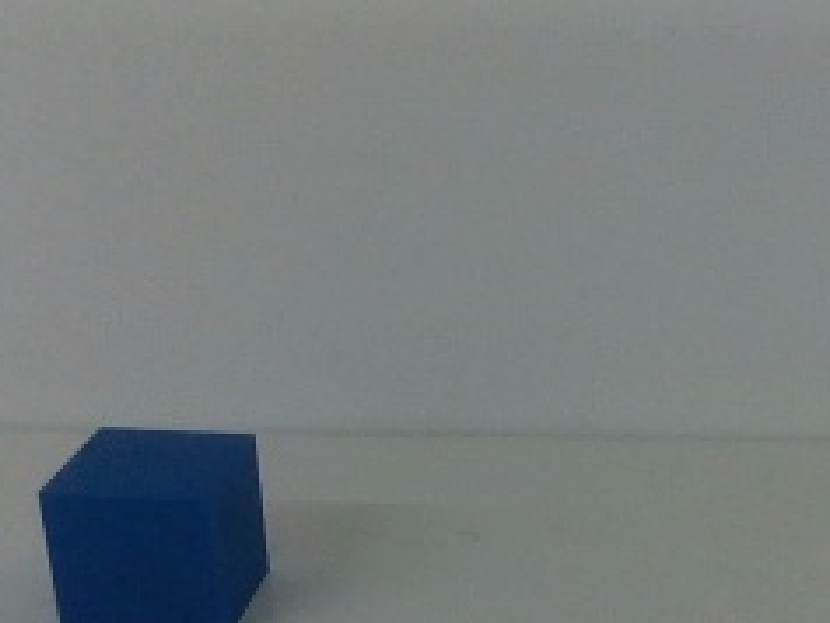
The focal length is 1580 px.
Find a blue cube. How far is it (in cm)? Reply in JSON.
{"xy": [152, 505], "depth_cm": 47.6}
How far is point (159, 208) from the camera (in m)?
0.623
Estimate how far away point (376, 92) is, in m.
0.604
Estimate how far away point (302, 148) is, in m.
0.613
